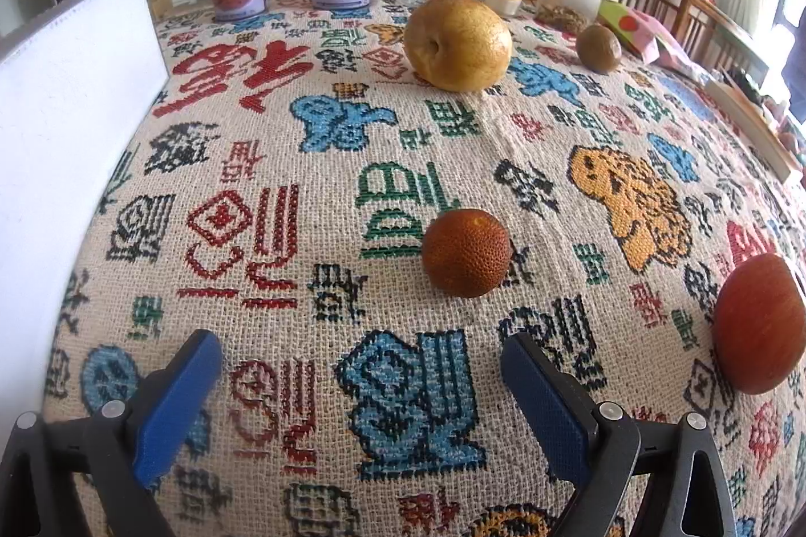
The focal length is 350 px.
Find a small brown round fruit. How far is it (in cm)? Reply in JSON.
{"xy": [465, 247], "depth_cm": 10.8}
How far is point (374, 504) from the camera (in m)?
0.082
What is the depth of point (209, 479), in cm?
8.5
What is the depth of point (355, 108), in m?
0.196
